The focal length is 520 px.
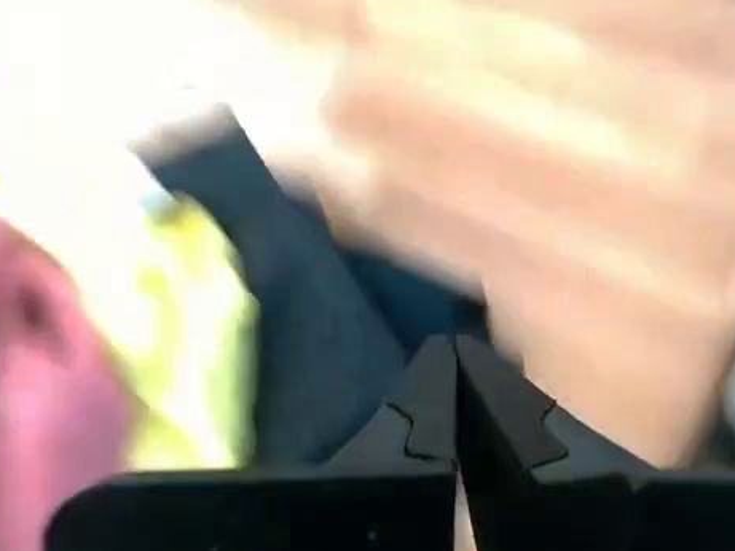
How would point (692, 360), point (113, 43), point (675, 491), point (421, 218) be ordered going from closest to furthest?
point (675, 491), point (692, 360), point (421, 218), point (113, 43)

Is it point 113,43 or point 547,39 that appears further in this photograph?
point 113,43

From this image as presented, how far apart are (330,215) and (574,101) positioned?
0.540ft

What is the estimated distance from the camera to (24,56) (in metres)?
0.451

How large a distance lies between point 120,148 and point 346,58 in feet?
0.608

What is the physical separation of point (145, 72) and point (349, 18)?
16.3 centimetres

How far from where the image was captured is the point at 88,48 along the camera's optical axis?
427mm

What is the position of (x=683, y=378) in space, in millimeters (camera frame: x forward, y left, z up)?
(249, -161, -53)

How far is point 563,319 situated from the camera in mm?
274

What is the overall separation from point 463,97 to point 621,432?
0.215m

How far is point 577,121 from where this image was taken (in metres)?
0.290

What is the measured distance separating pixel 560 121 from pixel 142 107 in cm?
30.1

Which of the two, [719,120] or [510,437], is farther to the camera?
[719,120]

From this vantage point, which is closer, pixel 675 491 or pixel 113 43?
pixel 675 491

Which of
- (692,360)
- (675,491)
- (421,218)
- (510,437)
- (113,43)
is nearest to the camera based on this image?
(675,491)

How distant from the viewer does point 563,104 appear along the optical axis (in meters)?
0.294

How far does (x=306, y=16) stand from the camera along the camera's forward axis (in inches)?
14.44

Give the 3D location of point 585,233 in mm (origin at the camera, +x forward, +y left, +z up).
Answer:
(278, -122, 24)

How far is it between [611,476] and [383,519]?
2.2cm

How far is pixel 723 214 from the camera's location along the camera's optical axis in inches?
10.01

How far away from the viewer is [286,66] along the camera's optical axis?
0.366 metres

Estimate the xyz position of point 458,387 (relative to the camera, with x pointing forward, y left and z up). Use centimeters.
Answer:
(8.1, -1.5, -1.8)

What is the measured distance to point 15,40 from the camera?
1.500ft
